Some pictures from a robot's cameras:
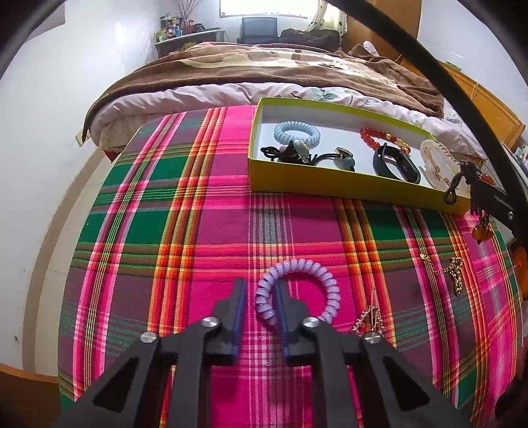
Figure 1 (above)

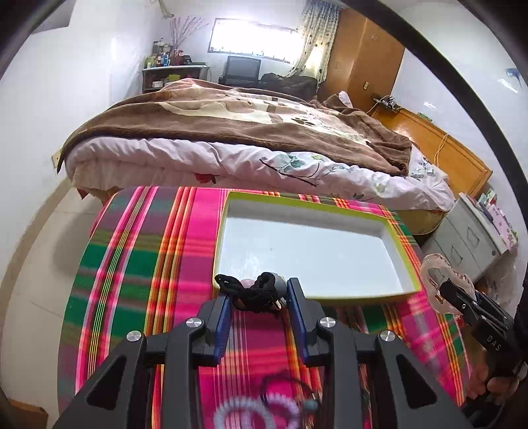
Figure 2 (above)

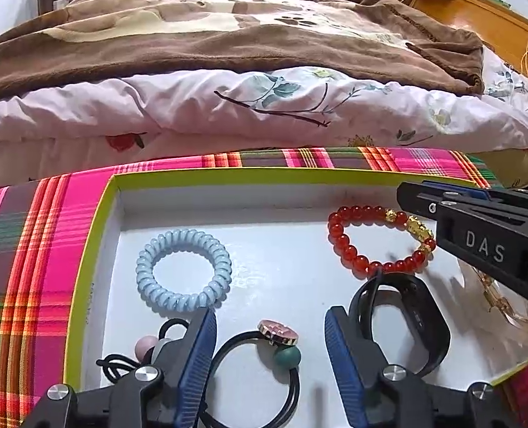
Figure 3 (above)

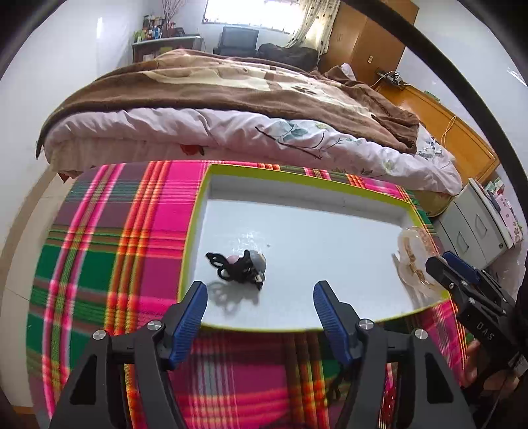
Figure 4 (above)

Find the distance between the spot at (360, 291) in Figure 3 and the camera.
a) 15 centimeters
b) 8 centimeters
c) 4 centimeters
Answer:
a) 15 centimeters
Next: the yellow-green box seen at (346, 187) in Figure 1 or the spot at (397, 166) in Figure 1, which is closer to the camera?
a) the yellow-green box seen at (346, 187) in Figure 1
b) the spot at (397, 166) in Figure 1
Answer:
a) the yellow-green box seen at (346, 187) in Figure 1
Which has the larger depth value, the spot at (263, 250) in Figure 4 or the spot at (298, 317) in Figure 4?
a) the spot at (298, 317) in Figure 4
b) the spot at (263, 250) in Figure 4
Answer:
b) the spot at (263, 250) in Figure 4
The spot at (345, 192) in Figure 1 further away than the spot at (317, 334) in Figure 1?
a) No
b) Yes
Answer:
b) Yes
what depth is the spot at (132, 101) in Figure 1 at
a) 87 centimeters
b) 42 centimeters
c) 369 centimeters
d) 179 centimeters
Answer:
b) 42 centimeters
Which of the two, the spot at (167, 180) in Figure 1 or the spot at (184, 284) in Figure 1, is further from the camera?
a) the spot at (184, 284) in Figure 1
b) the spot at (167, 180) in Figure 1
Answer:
b) the spot at (167, 180) in Figure 1
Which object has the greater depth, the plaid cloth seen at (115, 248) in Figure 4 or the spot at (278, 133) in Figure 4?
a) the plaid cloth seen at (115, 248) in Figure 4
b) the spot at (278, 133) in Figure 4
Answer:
b) the spot at (278, 133) in Figure 4
